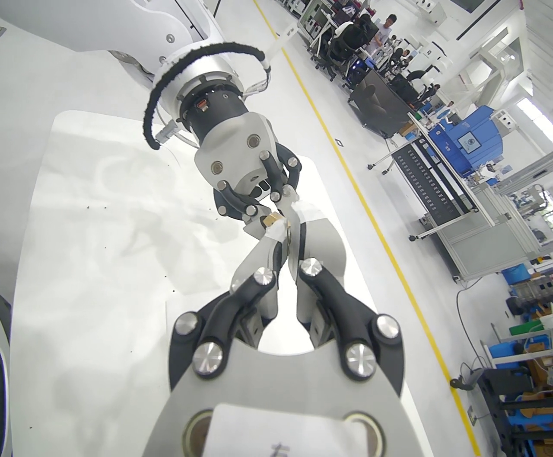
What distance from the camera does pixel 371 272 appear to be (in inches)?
65.73

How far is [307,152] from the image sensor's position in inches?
81.56

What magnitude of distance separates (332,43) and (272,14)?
60.03 inches

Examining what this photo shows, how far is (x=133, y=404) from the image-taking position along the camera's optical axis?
0.212 meters

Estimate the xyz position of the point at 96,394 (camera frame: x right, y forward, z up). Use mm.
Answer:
(-206, 199, -198)

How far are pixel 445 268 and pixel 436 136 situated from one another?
1.629m

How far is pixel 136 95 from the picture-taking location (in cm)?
126.2

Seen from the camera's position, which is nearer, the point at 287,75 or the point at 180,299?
the point at 180,299

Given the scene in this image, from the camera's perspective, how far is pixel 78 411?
184 mm

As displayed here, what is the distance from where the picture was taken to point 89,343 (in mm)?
218

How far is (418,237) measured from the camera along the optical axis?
2313 mm

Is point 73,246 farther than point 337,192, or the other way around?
point 337,192

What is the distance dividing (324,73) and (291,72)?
1.397m

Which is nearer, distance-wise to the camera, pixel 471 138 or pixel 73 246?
pixel 73 246

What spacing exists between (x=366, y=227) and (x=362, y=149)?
1.540m

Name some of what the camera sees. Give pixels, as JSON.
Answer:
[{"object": "key", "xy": [288, 236]}]

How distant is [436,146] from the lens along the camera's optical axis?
2.072m

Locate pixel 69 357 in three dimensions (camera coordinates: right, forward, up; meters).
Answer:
(-0.240, 0.203, -0.159)
